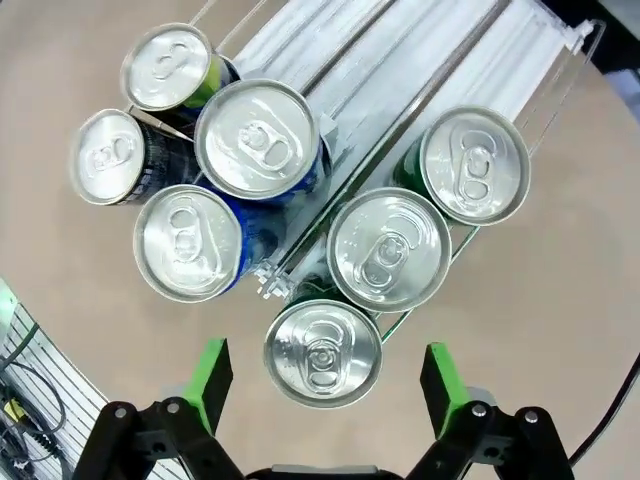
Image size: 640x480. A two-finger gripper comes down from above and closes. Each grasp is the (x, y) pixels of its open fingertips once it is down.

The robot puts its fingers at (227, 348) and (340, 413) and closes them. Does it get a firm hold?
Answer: No

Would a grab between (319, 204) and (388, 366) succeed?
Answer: Yes

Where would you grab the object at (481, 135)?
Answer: [[320, 197], [438, 293]]

